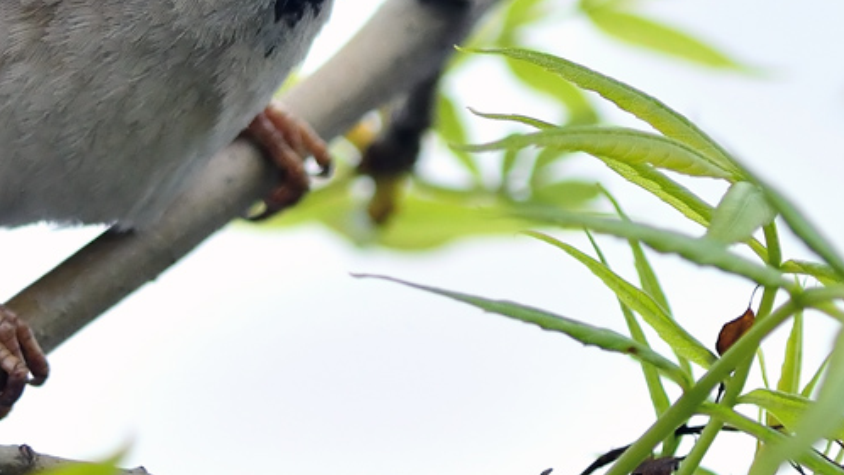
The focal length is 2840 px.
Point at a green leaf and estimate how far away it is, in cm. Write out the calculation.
Position in the image: (526, 316)
Endpoints: (358, 272), (638, 346)
Size in the image = sqrt((638 - 358)**2 + (346 - 272)**2) = 290 px
Real size ~ 3.3 cm
Depth = focal length * real size / size in the image = 2840 * 3.3 / 290 = 32.3 cm
